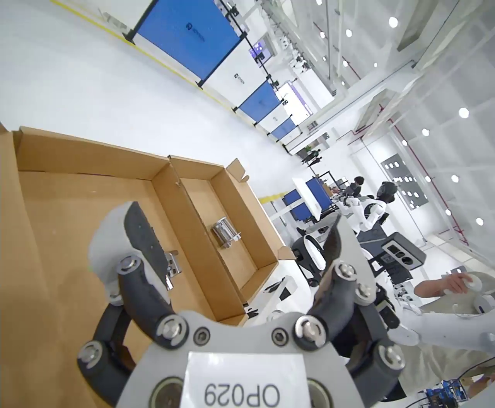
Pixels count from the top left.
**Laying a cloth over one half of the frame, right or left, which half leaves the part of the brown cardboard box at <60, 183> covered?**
left

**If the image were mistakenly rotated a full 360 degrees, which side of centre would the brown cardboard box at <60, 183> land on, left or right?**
left

